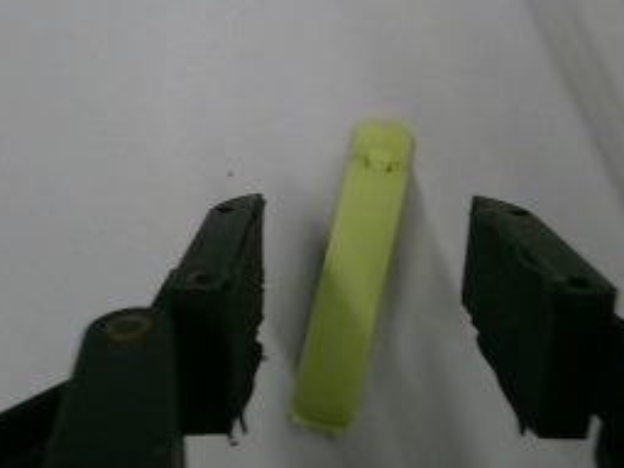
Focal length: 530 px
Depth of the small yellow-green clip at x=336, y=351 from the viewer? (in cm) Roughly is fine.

approximately 11 cm

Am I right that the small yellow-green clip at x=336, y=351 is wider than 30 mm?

no

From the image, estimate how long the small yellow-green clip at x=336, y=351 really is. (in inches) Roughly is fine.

approximately 3 in

